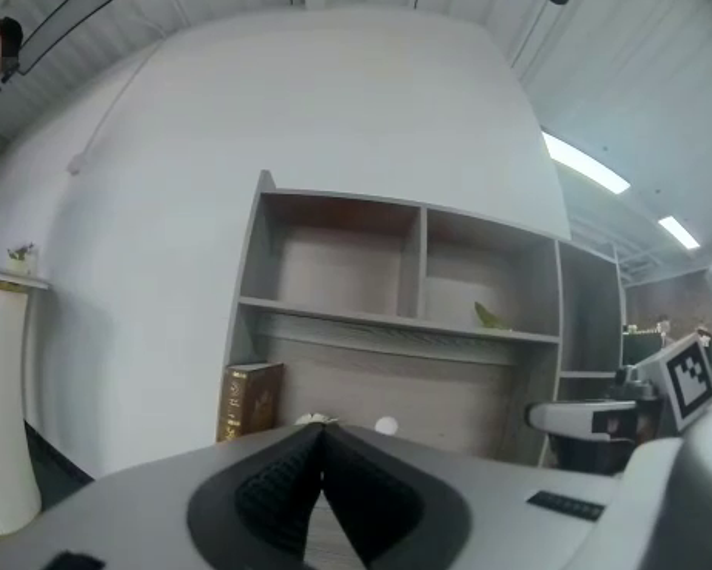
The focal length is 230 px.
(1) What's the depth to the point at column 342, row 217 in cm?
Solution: 48.2 cm
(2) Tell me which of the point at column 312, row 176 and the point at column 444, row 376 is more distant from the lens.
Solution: the point at column 312, row 176
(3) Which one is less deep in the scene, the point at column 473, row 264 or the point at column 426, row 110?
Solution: the point at column 473, row 264
